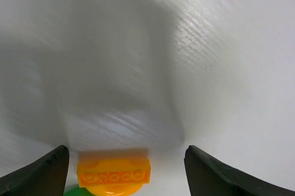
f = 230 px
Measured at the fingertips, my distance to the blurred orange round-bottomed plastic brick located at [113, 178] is 2 cm.
